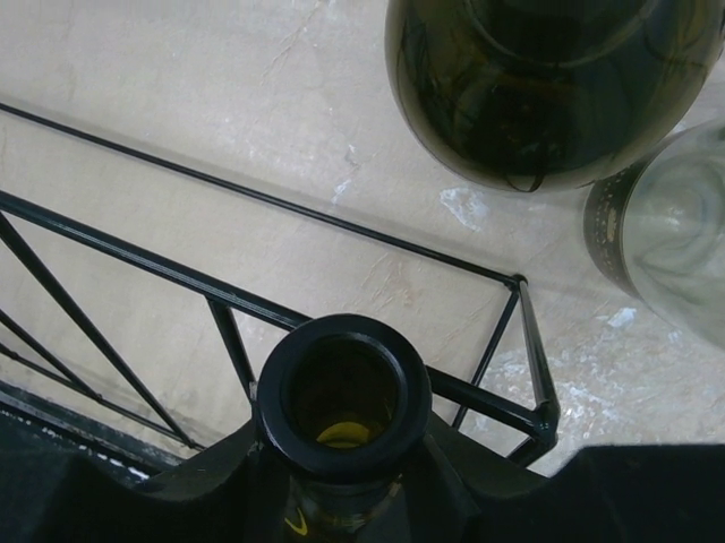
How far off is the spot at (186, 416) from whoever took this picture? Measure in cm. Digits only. 37.9
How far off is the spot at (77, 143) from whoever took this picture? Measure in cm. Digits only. 36.7
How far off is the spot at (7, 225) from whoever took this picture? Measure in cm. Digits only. 15.3
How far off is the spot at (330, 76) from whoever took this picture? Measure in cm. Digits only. 31.2
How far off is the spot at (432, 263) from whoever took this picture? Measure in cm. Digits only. 31.4
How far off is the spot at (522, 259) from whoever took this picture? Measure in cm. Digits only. 29.9
